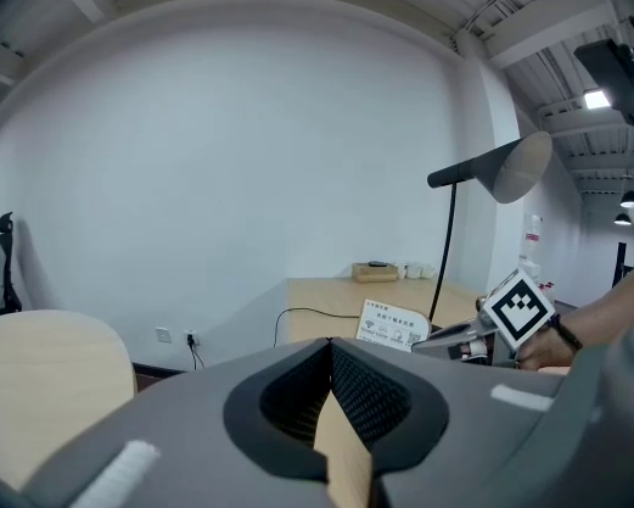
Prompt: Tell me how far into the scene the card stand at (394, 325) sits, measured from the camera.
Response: 27.2 cm

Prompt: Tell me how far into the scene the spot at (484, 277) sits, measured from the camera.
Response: 104.0 cm

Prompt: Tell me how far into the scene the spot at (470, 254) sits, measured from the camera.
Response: 115.4 cm

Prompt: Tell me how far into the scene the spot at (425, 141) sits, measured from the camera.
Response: 100.7 cm

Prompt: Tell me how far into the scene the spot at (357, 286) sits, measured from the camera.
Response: 89.0 cm

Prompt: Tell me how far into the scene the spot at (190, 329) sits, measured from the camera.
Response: 92.4 cm

